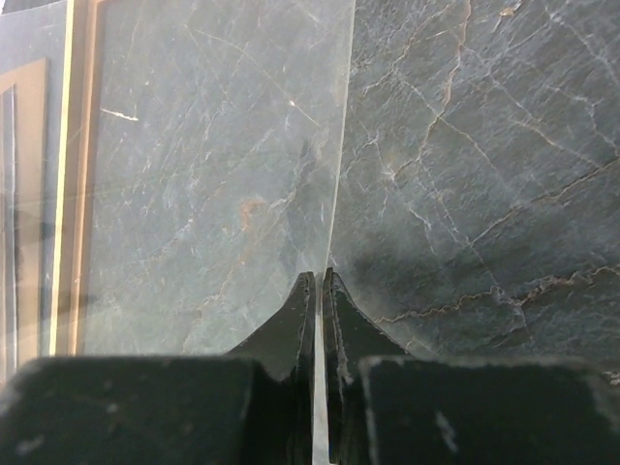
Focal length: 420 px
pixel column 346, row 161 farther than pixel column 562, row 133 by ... 51 millimetres.
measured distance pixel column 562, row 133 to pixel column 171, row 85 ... 213 millimetres.
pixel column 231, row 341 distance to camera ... 212 millimetres.
